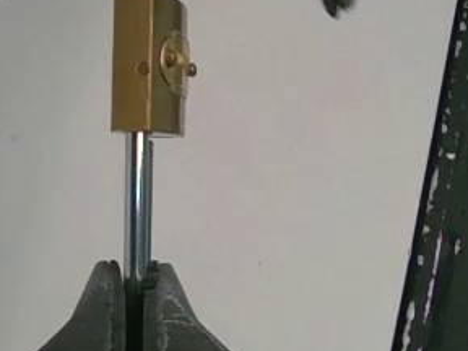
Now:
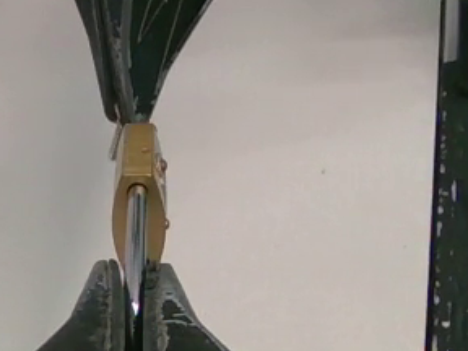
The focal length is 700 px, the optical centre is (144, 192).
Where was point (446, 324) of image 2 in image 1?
[450, 155]
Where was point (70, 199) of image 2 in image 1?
out of view
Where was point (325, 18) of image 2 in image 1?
out of view
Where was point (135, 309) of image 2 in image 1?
on the gripper
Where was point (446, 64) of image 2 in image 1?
out of view
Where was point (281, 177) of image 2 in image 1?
out of view
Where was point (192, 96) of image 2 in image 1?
out of view
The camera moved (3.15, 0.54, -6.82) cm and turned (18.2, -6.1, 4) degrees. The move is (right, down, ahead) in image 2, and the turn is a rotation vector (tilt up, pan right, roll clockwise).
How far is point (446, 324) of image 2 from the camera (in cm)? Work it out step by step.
Match in image 1: (450, 155)
Lens distortion: small
With the camera's turn undone = (450, 155) rotated by (-18.2, 6.1, -4) degrees = (560, 360)
Shift in x = 560 − 446 = 114 px
Pixels from centre = 560 − 144 = 416 px
Depth = (focal length × move right − pixels from centre × move ahead) / shift = (700 × 3.15 − 416 × (-6.82)) / 114 = (2205 − (-2837.12)) / 114 = 5042.12 / 114 = 44.2 cm
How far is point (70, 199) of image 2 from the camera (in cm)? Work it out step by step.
Match in image 1: out of view, so can't triangulate
Depth by eye ≈ 58.8 cm
